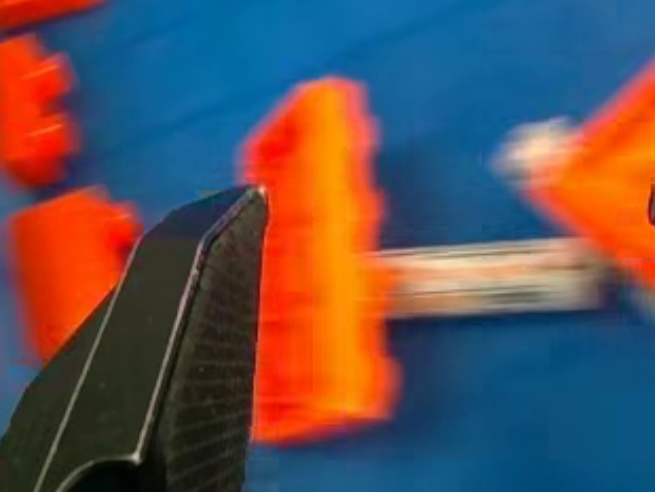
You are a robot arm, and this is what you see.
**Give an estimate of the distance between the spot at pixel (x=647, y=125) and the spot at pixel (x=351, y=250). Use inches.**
Somewhere around 2.3 in.

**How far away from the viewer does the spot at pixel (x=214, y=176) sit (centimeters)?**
It's about 17.2 cm away.

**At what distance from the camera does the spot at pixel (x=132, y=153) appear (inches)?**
6.9 in.

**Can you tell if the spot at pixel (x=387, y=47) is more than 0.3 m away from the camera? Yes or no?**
No.

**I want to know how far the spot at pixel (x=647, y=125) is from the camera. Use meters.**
The camera is 0.151 m from the spot at pixel (x=647, y=125).

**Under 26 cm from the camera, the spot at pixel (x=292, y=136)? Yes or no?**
Yes.

